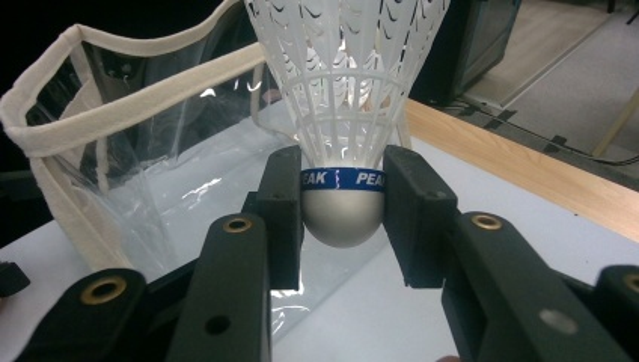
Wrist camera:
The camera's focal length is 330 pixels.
Q: Where in the image can you see the shuttlecock? (Use 'None' if it's out of view.)
A: (342, 113)
Q: Say the depth of point (574, 198). [cm] Tell me briefly.
A: Roughly 36.7 cm from the viewpoint.
